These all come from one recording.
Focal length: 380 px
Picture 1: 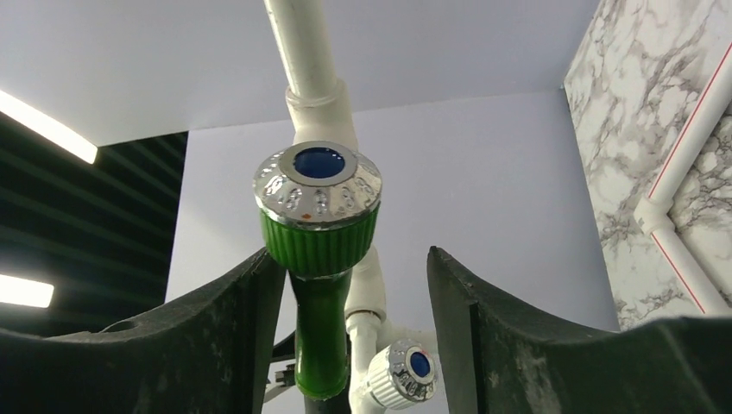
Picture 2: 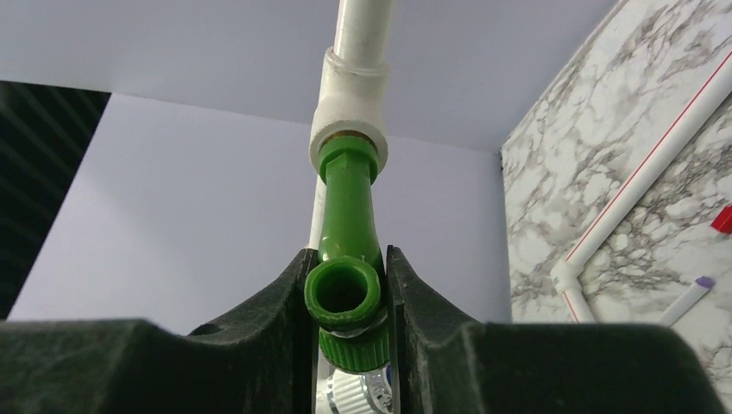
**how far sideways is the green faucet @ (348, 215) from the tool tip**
0.002m to the left

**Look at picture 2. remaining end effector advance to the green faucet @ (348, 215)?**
0.005m

